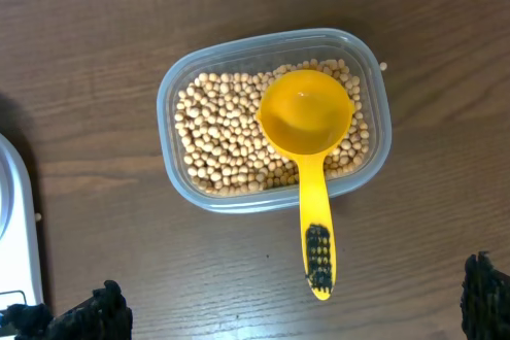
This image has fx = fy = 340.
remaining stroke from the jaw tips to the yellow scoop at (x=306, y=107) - 178 millimeters
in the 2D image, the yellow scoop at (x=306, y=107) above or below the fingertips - above
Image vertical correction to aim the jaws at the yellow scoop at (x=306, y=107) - up
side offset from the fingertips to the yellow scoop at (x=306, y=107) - right by 16 millimeters
